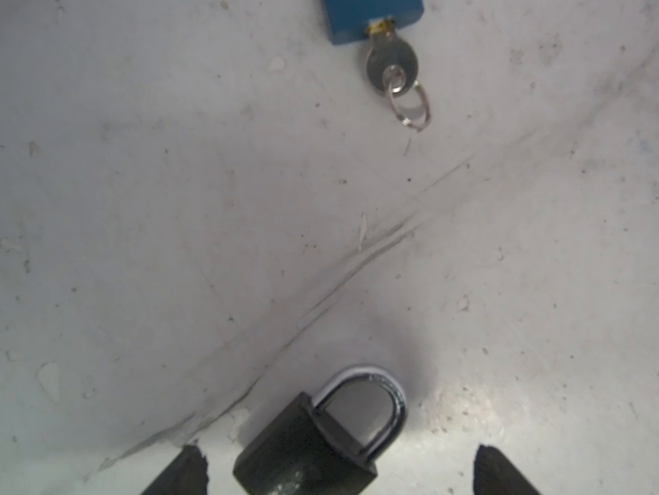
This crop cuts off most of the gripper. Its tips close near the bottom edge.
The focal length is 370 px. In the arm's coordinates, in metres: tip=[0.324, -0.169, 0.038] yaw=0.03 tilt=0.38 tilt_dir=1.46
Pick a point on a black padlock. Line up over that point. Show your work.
Black padlock: at (306, 477)
Spot straight below the gripper: (339, 448)
Error right in the picture: about -0.009 m
Error up in the picture: about -0.008 m
Picture right, in the arm's axes = (cos(yaw), sin(yaw)) = (cos(0.03), sin(0.03)) = (1.000, 0.030)
Picture up, in the arm's axes = (-sin(yaw), cos(yaw)) = (-0.030, 1.000)
Move = error right * picture right + error up * picture up = -0.009 * (1.000, 0.030) + (-0.008) * (-0.030, 1.000) = (-0.009, -0.008) m
Goal = tip + move = (0.324, -0.169) + (-0.009, -0.008) = (0.315, -0.177) m
Length of the move = sqrt((-0.009)^2 + (-0.008)^2) = 0.012 m
Lined up to begin with (within 0.02 m)? 0.012 < 0.02, so yes
